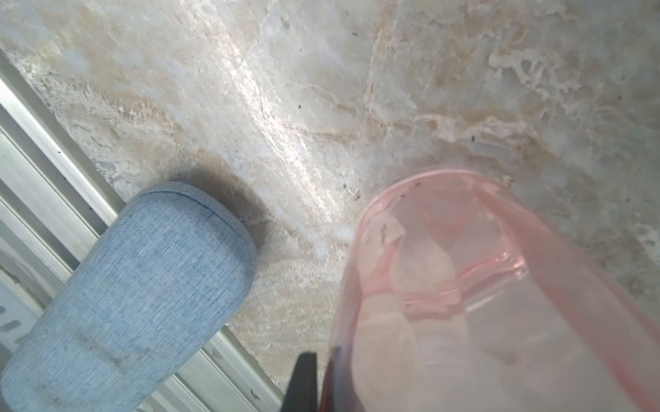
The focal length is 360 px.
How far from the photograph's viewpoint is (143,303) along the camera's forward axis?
0.485 ft

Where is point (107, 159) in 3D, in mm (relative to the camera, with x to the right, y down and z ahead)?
(-97, -20, 155)

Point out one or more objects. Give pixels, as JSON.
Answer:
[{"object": "pink tumbler", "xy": [481, 319]}]

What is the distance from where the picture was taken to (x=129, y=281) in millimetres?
144

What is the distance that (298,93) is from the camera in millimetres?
133

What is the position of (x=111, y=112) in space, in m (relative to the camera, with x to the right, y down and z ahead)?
(-0.089, -0.036, 0.144)

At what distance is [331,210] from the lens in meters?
0.16

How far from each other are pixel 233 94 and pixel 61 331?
0.391ft

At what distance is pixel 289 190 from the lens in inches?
6.10

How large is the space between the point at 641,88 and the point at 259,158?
0.14m

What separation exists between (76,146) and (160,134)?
4.2 cm

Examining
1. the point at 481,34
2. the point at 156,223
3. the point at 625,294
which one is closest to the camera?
the point at 481,34

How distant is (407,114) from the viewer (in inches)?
5.27

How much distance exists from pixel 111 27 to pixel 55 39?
2.4cm

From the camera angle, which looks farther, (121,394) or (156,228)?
(121,394)

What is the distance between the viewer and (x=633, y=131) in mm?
130

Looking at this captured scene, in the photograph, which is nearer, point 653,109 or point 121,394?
point 653,109

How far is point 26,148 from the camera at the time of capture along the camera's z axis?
6.18 inches
